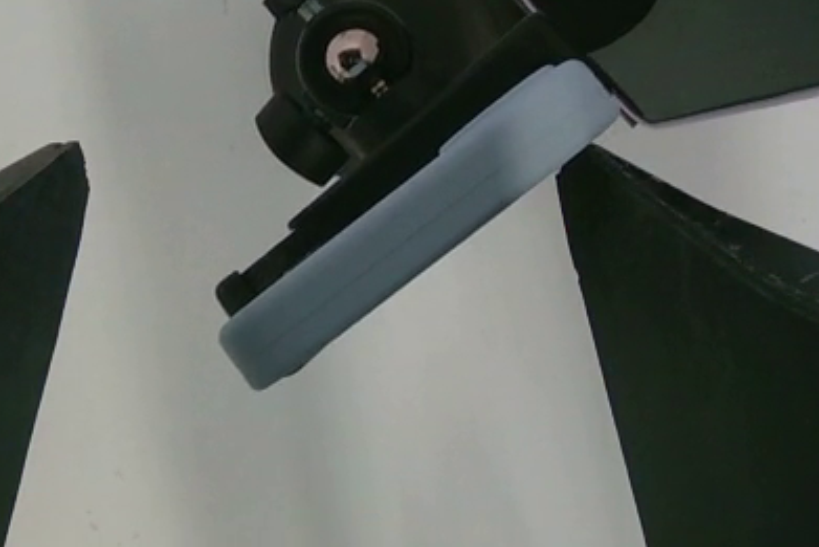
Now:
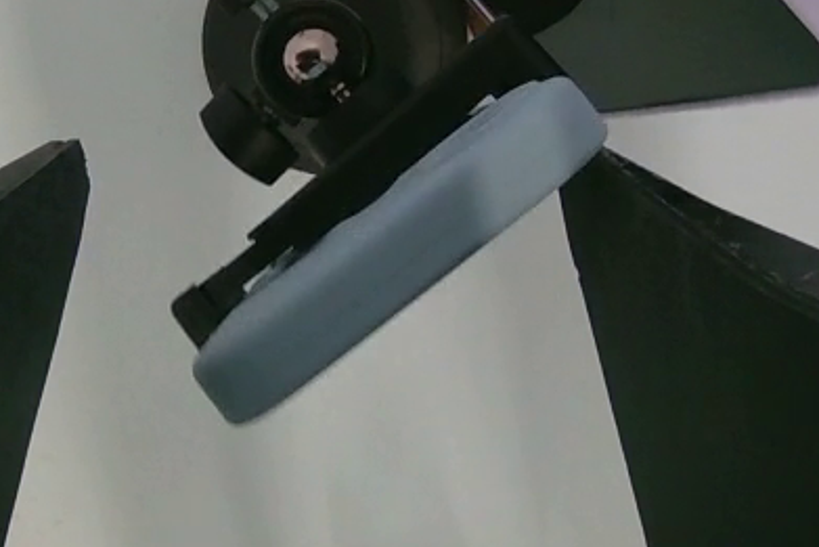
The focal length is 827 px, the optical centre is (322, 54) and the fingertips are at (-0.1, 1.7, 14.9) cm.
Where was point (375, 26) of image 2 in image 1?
[423, 34]
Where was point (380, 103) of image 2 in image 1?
[417, 98]
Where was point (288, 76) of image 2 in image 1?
[330, 75]
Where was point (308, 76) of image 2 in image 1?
[350, 74]
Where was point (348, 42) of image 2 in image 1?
[388, 42]
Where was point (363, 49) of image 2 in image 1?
[403, 48]
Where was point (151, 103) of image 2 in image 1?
[224, 124]
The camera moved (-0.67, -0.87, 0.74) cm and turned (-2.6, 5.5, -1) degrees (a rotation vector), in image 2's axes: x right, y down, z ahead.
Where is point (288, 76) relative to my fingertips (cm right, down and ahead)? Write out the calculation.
In image 1: (330, 75)
Lens distortion: small
Corrected for the turn = (330, 75) rotated by (2.6, -5.5, 1) degrees = (250, 37)
Parallax in y = 37 - 76 = -39 px
Pixels from centre = 37 - 54 = -17 px
Depth = (focal length * move down - pixels from centre * move ahead) / parallax = (827 * (-0.87) - (-17) * 0.74) / (-39) = (-719.49 - (-12.58)) / (-39) = -706.91 / (-39) = 18.1 cm
Right of the camera = (x - centre x) * depth / focal length = (288 - 322) * 18.1 / 827 = -0.7 cm
Down from the camera = (y - centre y) * depth / focal length = (76 - 54) * 18.1 / 827 = 0.5 cm
Offset = (right, down, depth) - fingertips = (-0.7, 0.5, 18.1) - (-0.1, 1.7, 14.9) = (-0.6, -1.2, 3.2) cm
Between the fingers? no
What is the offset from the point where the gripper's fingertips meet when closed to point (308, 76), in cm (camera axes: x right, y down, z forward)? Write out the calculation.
In image 1: (350, 74)
Lens distortion: small
Corrected for the turn = (350, 74) rotated by (2.6, -5.5, 1) degrees = (271, 36)
Parallax in y = 36 - 76 = -40 px
Pixels from centre = 36 - 54 = -18 px
Depth = (focal length * move down - pixels from centre * move ahead) / parallax = (827 * (-0.87) - (-18) * 0.74) / (-40) = (-719.49 - (-13.32)) / (-40) = -706.17 / (-40) = 17.7 cm
Right of the camera = (x - centre x) * depth / focal length = (308 - 322) * 17.7 / 827 = -0.3 cm
Down from the camera = (y - centre y) * depth / focal length = (76 - 54) * 17.7 / 827 = 0.5 cm
Offset = (right, down, depth) - fingertips = (-0.3, 0.5, 17.7) - (-0.1, 1.7, 14.9) = (-0.2, -1.2, 2.8) cm
Between the fingers? no
